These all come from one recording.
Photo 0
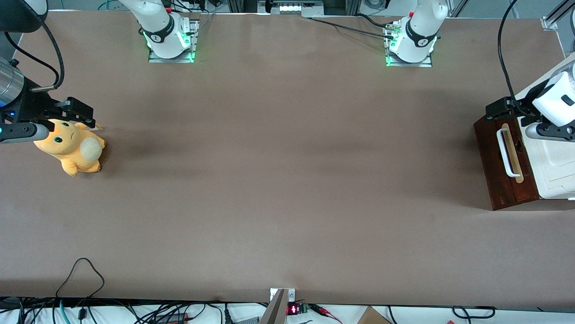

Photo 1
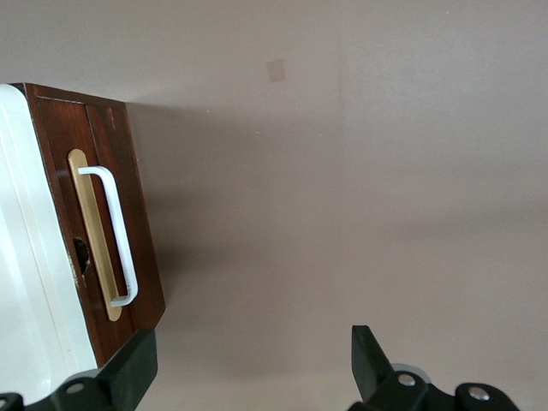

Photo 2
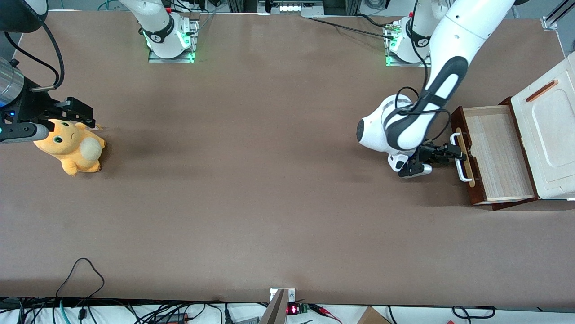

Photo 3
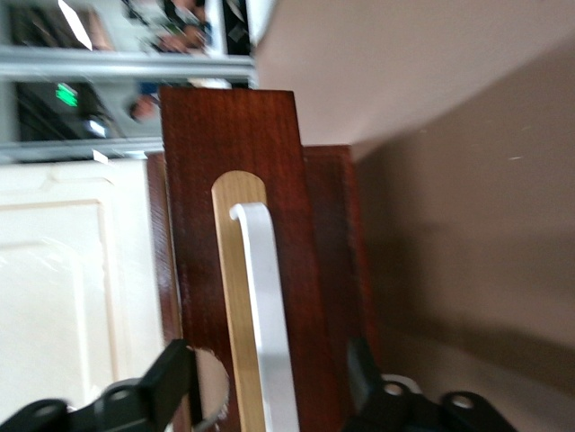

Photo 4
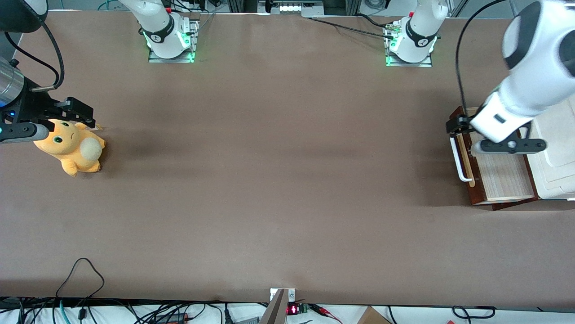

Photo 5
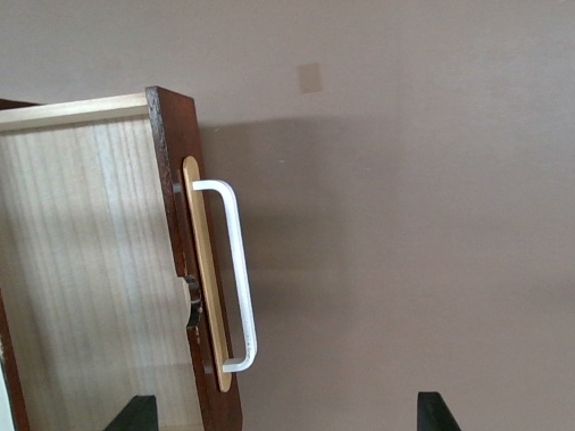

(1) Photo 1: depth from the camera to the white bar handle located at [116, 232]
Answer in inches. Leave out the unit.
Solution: 15.1
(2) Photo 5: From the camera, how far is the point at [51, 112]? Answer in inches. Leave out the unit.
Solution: 14.5
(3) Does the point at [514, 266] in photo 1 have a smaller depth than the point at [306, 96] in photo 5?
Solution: no
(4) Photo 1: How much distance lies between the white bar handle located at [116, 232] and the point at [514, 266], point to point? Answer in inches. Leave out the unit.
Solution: 24.9
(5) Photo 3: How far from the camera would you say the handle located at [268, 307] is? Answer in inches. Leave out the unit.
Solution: 6.2
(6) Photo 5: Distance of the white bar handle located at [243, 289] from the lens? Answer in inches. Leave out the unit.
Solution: 14.3
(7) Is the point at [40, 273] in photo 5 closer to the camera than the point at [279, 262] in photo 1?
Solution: yes
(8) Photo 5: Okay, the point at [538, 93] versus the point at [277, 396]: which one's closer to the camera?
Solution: point at [538, 93]
